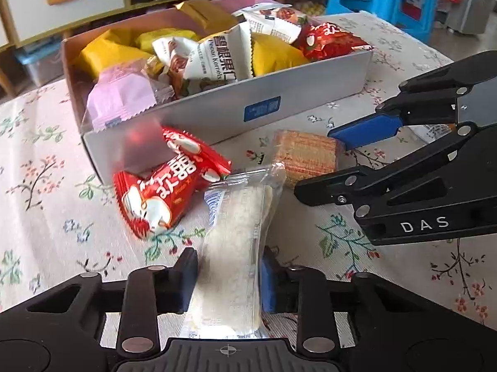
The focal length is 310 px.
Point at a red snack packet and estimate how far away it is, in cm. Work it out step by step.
Position in the image: (153, 203)
Endpoints: (124, 219), (204, 143)
Size in the image = sqrt((204 - 124)^2 + (219 - 143)^2) = 110 px
Physical size: about 6.6 cm
Depth = focal length * physical size / size in the image = 310 * 6.6 / 110 = 18.6 cm
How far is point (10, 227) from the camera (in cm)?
17.7
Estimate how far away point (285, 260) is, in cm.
16.7
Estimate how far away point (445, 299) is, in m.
0.138
